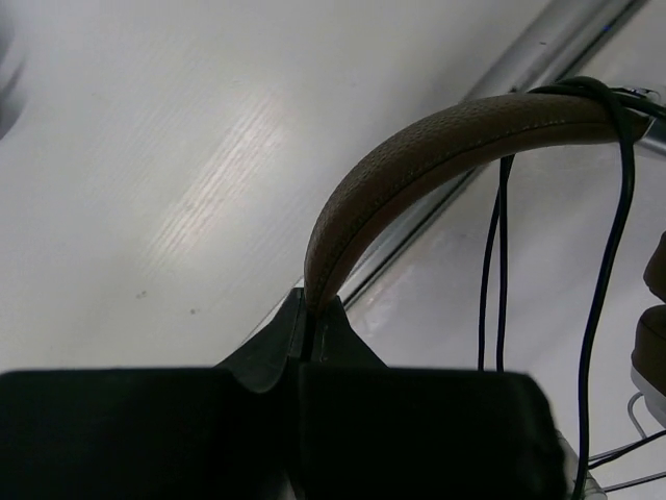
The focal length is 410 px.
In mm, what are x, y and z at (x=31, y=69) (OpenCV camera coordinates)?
(-194, -119, 261)

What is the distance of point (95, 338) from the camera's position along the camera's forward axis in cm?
32.1

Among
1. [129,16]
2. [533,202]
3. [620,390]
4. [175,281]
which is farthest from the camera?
[620,390]

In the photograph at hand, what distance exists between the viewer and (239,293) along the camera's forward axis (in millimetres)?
311

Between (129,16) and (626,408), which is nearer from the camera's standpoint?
(129,16)

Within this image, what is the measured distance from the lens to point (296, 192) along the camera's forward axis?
0.287m

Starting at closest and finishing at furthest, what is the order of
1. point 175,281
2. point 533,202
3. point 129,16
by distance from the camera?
point 129,16 → point 533,202 → point 175,281

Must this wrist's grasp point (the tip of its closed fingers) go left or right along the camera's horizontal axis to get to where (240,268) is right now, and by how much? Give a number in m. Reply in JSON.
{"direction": "left", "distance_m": 0.063}

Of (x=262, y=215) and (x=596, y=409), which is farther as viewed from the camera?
(x=596, y=409)

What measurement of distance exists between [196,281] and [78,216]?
9.4 centimetres

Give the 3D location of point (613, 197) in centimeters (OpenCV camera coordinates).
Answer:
(19.7, -4.0, 28.5)

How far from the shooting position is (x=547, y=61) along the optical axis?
264mm

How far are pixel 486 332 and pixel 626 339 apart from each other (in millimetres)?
115

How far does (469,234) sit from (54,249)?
0.995 feet

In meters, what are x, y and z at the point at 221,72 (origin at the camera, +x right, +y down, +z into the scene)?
(-0.072, -0.117, 0.263)

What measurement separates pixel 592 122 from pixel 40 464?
12.2 centimetres

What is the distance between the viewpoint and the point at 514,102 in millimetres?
103

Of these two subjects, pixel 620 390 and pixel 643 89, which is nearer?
pixel 643 89

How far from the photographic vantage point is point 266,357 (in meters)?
0.086

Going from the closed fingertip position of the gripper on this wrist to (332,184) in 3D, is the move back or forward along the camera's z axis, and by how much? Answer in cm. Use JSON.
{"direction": "forward", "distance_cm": 13.7}

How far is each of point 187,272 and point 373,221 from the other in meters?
0.233

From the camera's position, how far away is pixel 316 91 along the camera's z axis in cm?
26.7

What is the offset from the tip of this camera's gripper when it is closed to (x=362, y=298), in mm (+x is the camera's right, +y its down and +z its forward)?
(28, 17, 160)

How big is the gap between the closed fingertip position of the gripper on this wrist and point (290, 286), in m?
0.163

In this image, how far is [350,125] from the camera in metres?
0.274

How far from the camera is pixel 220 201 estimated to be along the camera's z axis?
0.289 meters

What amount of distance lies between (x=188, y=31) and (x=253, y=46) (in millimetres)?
41
